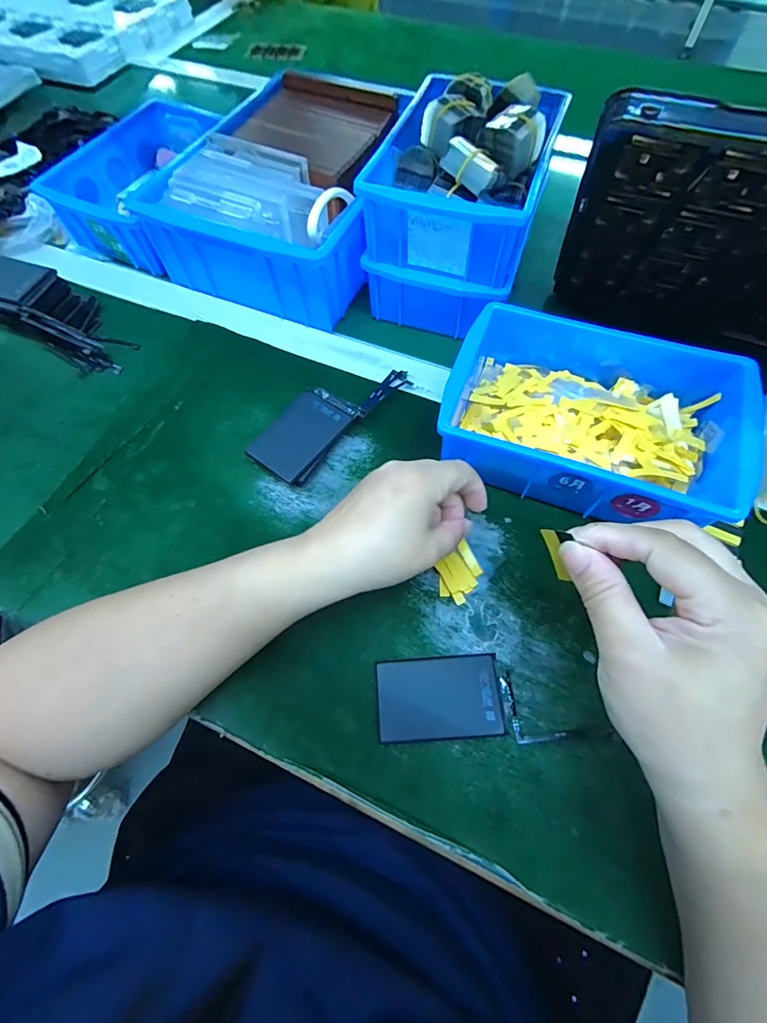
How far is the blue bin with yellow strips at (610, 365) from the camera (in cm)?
32.9
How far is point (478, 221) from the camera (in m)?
0.323
